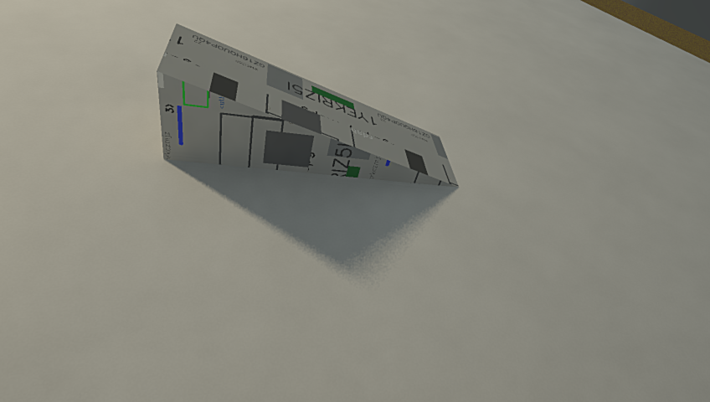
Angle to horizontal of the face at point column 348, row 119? ~17°.
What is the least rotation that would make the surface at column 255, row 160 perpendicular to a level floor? ~0°.
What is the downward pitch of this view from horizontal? ~41°.
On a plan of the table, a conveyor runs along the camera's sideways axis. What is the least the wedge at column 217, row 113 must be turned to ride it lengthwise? ~6°.
